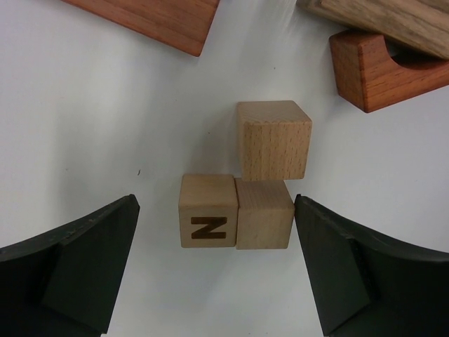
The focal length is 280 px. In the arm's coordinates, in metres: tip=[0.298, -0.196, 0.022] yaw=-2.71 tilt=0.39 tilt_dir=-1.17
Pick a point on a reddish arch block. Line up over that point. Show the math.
Reddish arch block: pixel (382, 67)
Spot straight below the gripper: (214, 203)
Gap right in the image ≈ 0.068 m
Gap up in the image ≈ 0.071 m
Image right, in the arm's axes = (cos(yaw), sin(yaw)) = (cos(-2.71), sin(-2.71)) = (-0.908, -0.418)
Image up, in the arm's axes = (-sin(yaw), cos(yaw)) = (0.418, -0.908)
Move = gap right · image right + gap up · image up = 0.068 · (-0.908, -0.418) + 0.071 · (0.418, -0.908) = (-0.032, -0.093) m
Target = tip + move = (0.298, -0.196) + (-0.032, -0.093) = (0.266, -0.289) m
Length of the move = √((-0.032)² + (-0.093)²) = 0.098 m
Lined up before the move (within 0.02 m)? 0.098 ≥ 0.02, so no
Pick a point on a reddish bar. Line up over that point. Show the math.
Reddish bar: pixel (154, 17)
Spot straight below the gripper: (214, 203)
Gap right in the image ≈ -0.021 m
Gap up in the image ≈ 0.089 m
Image right, in the arm's axes = (cos(yaw), sin(yaw)) = (cos(-2.71), sin(-2.71)) = (-0.908, -0.418)
Image up, in the arm's axes = (-sin(yaw), cos(yaw)) = (0.418, -0.908)
Move = gap right · image right + gap up · image up = -0.021 · (-0.908, -0.418) + 0.089 · (0.418, -0.908) = (0.056, -0.072) m
Target = tip + move = (0.298, -0.196) + (0.056, -0.072) = (0.354, -0.268) m
Length of the move = √(0.056² + (-0.072)²) = 0.091 m
Lined up before the move (within 0.02 m)? 0.091 ≥ 0.02, so no
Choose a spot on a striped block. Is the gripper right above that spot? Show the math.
Striped block: pixel (379, 17)
Spot straight below the gripper: (214, 203)
Gap right in the image ≈ 0.061 m
Gap up in the image ≈ 0.087 m
Image right, in the arm's axes = (cos(yaw), sin(yaw)) = (cos(-2.71), sin(-2.71)) = (-0.908, -0.418)
Image up, in the arm's axes = (-sin(yaw), cos(yaw)) = (0.418, -0.908)
Move = gap right · image right + gap up · image up = 0.061 · (-0.908, -0.418) + 0.087 · (0.418, -0.908) = (-0.019, -0.104) m
Target = tip + move = (0.298, -0.196) + (-0.019, -0.104) = (0.279, -0.300) m
Length of the move = √((-0.019)² + (-0.104)²) = 0.106 m
Lined up (within 0.02 m)? 0.106 ≥ 0.02, so no
